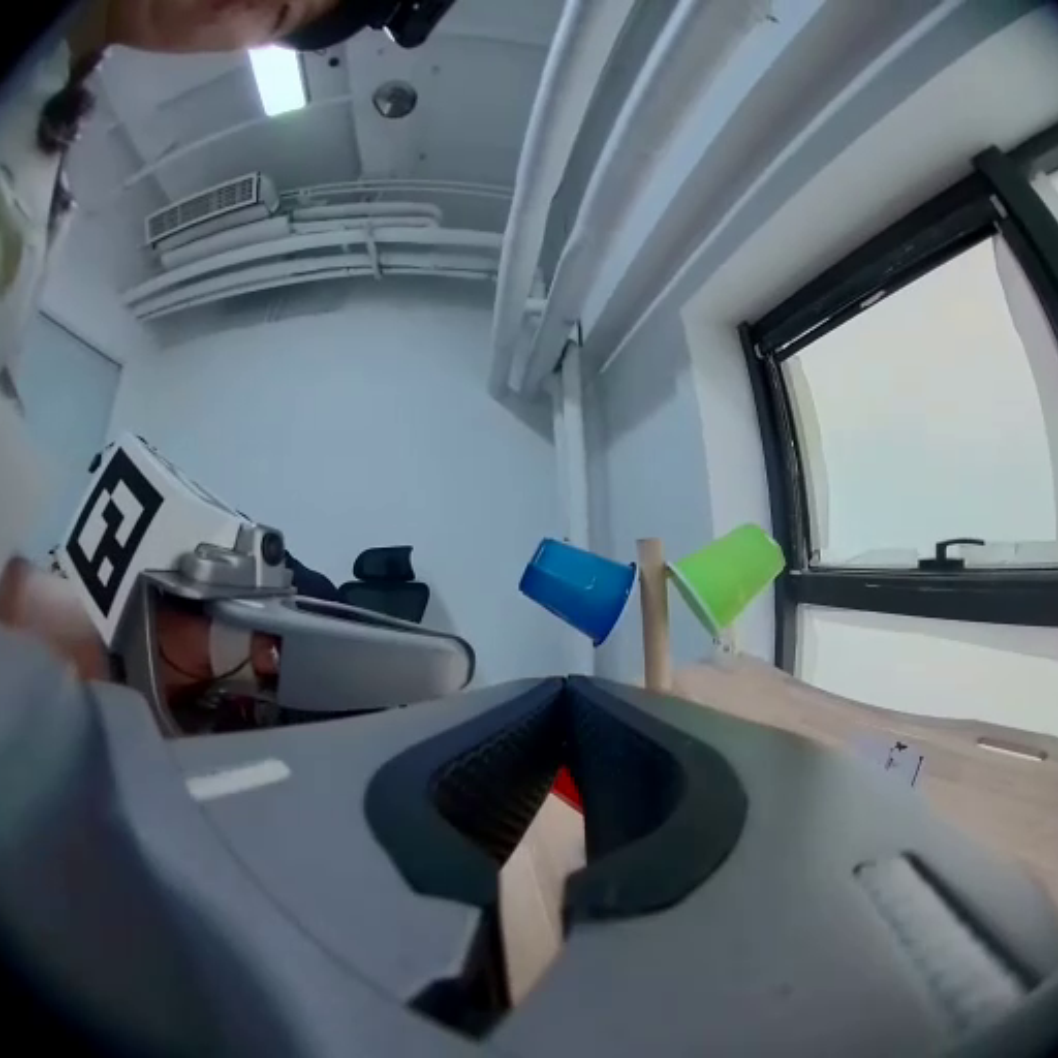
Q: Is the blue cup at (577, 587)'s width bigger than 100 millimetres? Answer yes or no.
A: no
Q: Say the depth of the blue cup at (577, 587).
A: 0.22 metres
